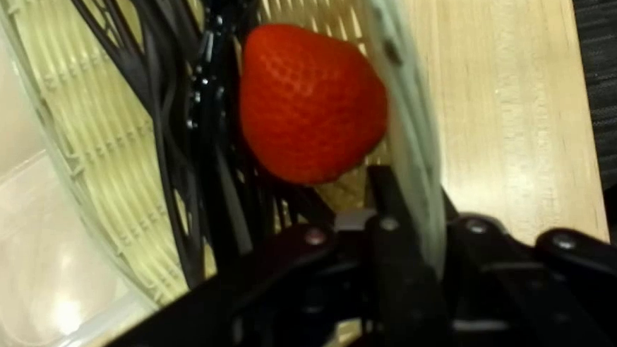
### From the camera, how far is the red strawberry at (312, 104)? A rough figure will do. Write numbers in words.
fifteen centimetres

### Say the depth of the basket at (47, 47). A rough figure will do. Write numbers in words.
twenty-one centimetres

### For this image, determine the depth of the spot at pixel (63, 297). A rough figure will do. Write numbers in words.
thirty-three centimetres

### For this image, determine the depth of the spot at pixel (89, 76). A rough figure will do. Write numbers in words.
twenty-one centimetres

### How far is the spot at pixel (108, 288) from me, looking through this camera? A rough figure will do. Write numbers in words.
thirty-three centimetres

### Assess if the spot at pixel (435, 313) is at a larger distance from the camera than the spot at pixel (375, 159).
no

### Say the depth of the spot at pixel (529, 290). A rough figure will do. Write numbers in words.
ten centimetres

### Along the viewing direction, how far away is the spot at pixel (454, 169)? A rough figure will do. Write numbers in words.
thirty-one centimetres

